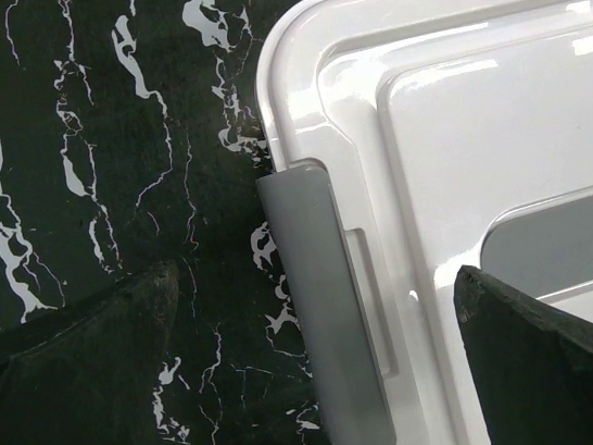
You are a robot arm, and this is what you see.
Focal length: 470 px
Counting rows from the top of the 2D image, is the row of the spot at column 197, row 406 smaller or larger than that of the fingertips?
The row number is larger for the spot at column 197, row 406.
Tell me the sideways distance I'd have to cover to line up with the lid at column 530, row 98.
Should be 7.8 cm right.
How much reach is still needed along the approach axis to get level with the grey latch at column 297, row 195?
About 2.4 cm, forward only.
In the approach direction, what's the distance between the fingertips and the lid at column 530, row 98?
I'd say 5.9 cm.
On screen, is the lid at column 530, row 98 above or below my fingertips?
The lid at column 530, row 98 appears above the fingertips in the image.
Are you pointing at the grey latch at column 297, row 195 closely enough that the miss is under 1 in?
Yes
